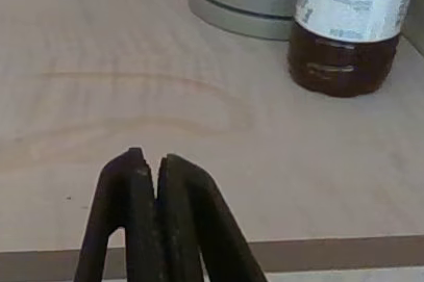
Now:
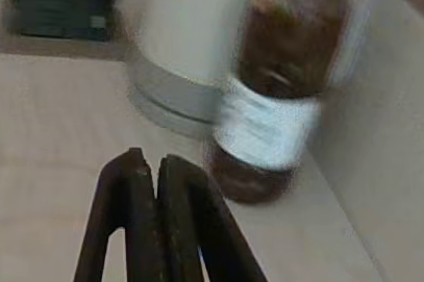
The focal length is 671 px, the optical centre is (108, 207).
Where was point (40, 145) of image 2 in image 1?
[94, 58]
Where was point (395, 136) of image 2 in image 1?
out of view
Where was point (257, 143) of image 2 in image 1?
[348, 12]
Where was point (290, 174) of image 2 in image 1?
[391, 47]
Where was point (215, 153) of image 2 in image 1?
[298, 39]
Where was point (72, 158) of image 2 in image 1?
[131, 68]
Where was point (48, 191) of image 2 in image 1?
[107, 100]
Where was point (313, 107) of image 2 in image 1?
out of view
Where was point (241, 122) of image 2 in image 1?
out of view
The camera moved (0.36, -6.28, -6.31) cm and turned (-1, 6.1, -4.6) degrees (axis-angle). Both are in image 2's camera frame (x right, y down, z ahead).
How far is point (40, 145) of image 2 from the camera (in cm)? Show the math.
Same point in image 1: (94, 58)
Lens distortion: small
Corrected for the turn = (94, 58) rotated by (1, -6.1, 4.6) degrees = (35, 41)
Disparity in y = 41 - 145 = -104 px
Pixels from centre = 41 - 207 = -166 px
Depth = (focal length * move down - pixels from centre * move ahead) / disparity = (671 * (-6.28) - (-166) * (-6.31)) / (-104) = (-4213.88 - 1047.46) / (-104) = -5261.34 / (-104) = 50.6 cm
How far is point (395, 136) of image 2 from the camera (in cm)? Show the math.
Same point in image 1: out of view, so can't triangulate
Depth by eye: about 42.7 cm
